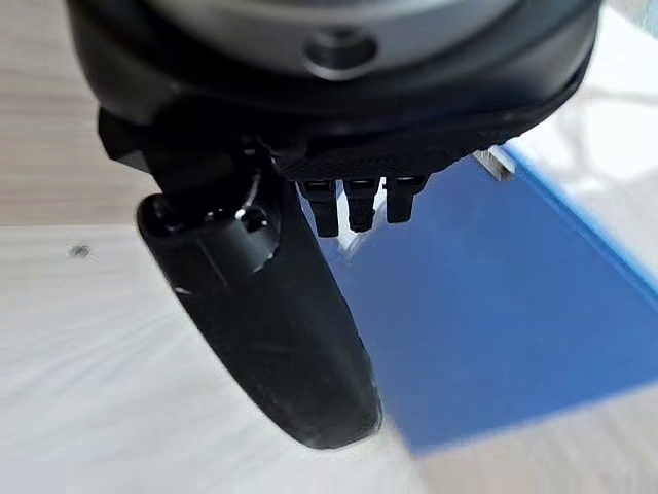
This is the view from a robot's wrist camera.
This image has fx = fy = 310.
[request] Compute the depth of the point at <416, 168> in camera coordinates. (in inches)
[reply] The range from the camera to the point at <416, 168> is 2.8 in.
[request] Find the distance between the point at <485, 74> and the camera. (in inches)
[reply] Looking through the camera, the point at <485, 74> is about 1.9 in away.
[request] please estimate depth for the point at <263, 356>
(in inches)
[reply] Relative to the camera, the point at <263, 356> sits at a depth of 2.8 in.
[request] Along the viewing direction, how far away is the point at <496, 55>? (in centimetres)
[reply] The point at <496, 55> lies at roughly 4.6 cm from the camera.
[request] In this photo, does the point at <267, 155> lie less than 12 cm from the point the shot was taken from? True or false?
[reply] true
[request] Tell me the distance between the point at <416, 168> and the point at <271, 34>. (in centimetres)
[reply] The point at <271, 34> lies at a distance from the point at <416, 168> of about 4.1 cm.
